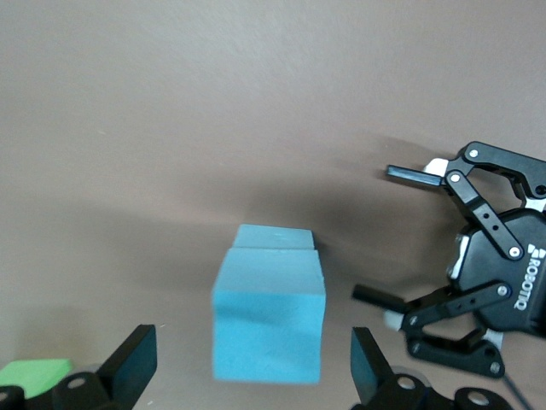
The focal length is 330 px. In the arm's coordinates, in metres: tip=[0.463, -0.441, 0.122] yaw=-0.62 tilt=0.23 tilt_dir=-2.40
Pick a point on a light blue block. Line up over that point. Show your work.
Light blue block: pixel (260, 237)
Going straight down, the gripper lands at: (259, 307)
Offset right in the image ≈ -0.006 m
Offset up in the image ≈ 0.005 m
Image right, in the arm's axes = (cos(yaw), sin(yaw)) = (cos(-0.62), sin(-0.62)) = (0.814, -0.581)
Image up, in the arm's axes = (-sin(yaw), cos(yaw)) = (0.581, 0.814)
Move = offset right · image right + offset up · image up = -0.006 · (0.814, -0.581) + 0.005 · (0.581, 0.814) = (-0.002, 0.008) m
New position = tip + move = (0.463, -0.441) + (-0.002, 0.008) = (0.461, -0.433) m
Length of the move = √((-0.002)² + 0.008²) = 0.008 m
Already lined up (within 0.02 m)? 0.008 < 0.02, so yes
